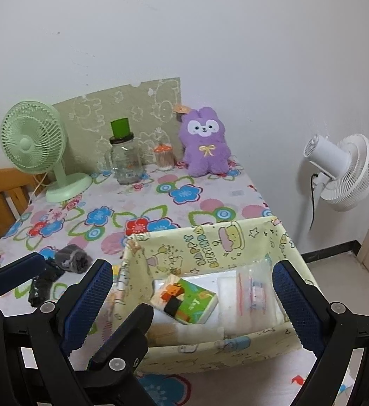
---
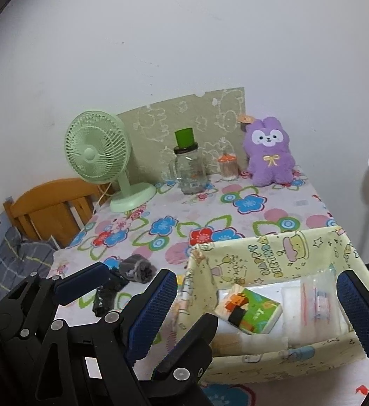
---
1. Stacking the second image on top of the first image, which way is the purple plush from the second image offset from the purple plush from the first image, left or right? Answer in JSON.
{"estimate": "right"}
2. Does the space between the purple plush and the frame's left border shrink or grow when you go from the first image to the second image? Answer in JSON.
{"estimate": "grow"}
